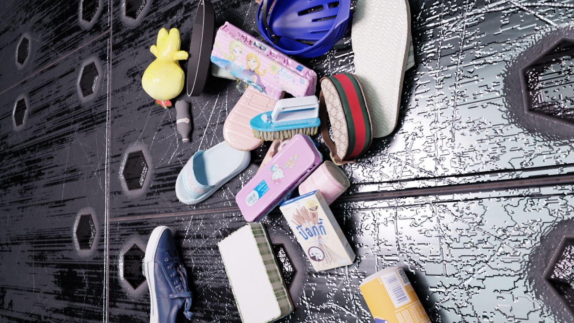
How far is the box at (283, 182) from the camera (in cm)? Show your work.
Edge pixels: (241, 212), (314, 143)
True size ≈ 20.1 cm
Size in pixels = √((314 - 241)² + (212 - 143)²) = 100 px
Focal length ≈ 410 px
Distance from the camera = focal length · true size / size in pixels = 410 · 20.1 / 100 = 82.4 cm
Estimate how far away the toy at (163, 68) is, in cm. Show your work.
Edge pixels: (178, 29), (157, 103)
True size ≈ 20.6 cm
Size in pixels = √((178 - 157)² + (103 - 29)²) = 77 px
Distance from the camera = focal length · true size / size in pixels = 410 · 20.6 / 77 = 109.7 cm
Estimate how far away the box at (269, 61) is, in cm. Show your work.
Edge pixels: (214, 38), (313, 94)
True size ≈ 23.0 cm
Size in pixels = √((313 - 214)² + (94 - 38)²) = 114 px
Distance from the camera = focal length · true size / size in pixels = 410 · 23.0 / 114 = 82.7 cm
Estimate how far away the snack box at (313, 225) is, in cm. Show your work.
Edge pixels: (298, 196), (337, 267)
True size ≈ 15.0 cm
Size in pixels = √((337 - 298)² + (267 - 196)²) = 81 px
Distance from the camera = focal length · true size / size in pixels = 410 · 15.0 / 81 = 75.9 cm
